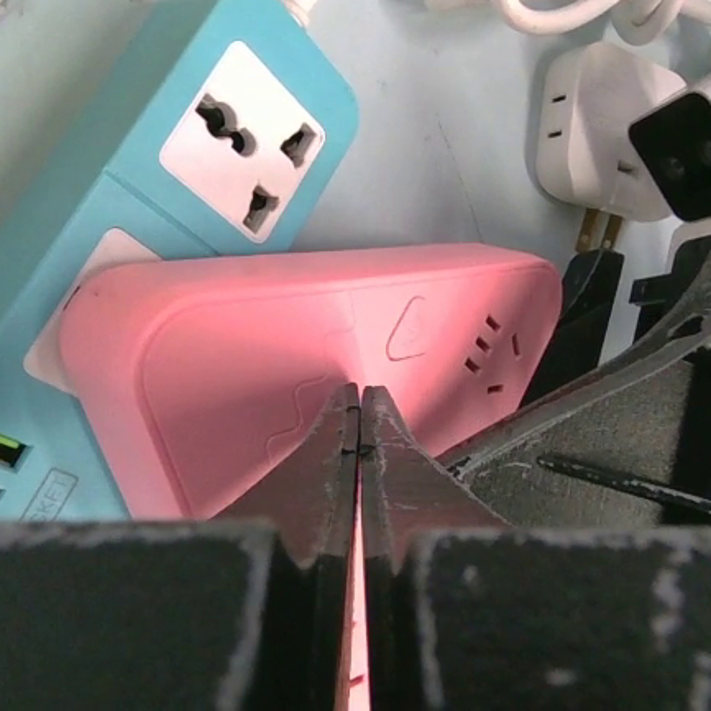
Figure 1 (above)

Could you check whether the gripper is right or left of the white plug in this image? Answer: left
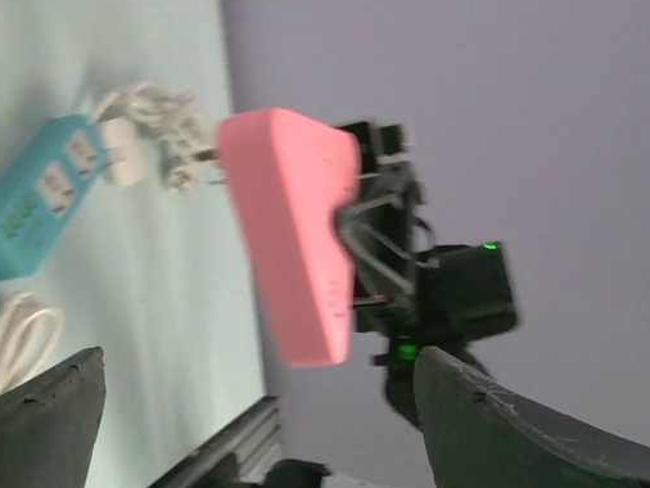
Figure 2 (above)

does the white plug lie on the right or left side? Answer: left
